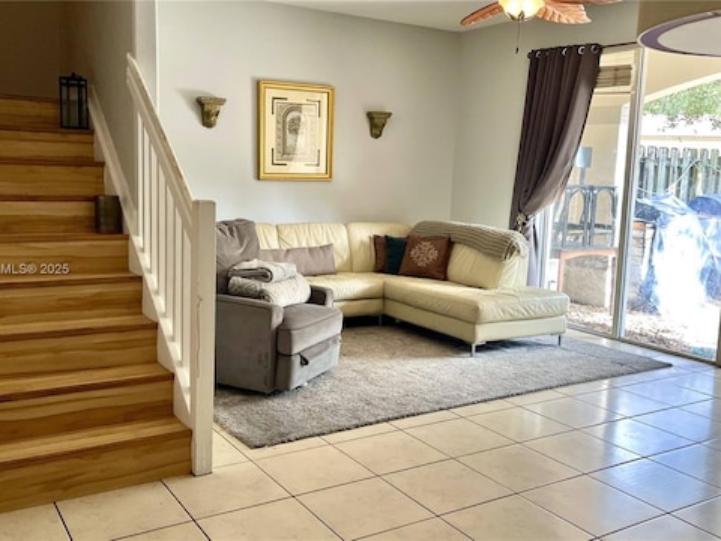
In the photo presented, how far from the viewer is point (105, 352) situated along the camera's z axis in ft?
10.7

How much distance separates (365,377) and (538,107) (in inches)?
124

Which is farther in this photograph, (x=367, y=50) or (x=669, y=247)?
(x=367, y=50)

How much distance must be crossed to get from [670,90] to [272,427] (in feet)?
13.5

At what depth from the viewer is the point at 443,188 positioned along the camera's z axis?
7.45 m

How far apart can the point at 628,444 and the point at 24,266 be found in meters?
3.15

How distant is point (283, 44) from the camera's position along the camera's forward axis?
6220 millimetres

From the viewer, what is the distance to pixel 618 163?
19.5ft

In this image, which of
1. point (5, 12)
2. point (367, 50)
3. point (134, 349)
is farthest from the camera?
point (367, 50)

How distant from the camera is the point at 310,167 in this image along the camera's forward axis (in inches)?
256

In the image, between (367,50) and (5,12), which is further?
(367,50)

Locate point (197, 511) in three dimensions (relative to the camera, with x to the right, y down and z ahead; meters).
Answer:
(-0.63, 0.93, 2.75)

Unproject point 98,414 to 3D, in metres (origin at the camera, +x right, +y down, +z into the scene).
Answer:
(-1.12, 0.61, 3.03)

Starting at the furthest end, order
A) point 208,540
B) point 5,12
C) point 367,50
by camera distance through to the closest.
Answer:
point 367,50
point 5,12
point 208,540

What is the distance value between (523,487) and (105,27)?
3370 mm

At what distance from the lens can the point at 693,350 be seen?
18.0ft

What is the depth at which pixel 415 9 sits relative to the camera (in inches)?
246

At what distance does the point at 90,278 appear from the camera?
346 centimetres

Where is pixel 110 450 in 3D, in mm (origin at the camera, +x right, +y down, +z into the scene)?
(-1012, 726, 2867)

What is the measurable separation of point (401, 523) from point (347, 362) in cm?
220

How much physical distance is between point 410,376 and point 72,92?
282cm

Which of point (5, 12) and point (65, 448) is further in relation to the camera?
point (5, 12)

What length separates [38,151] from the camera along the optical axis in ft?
13.4
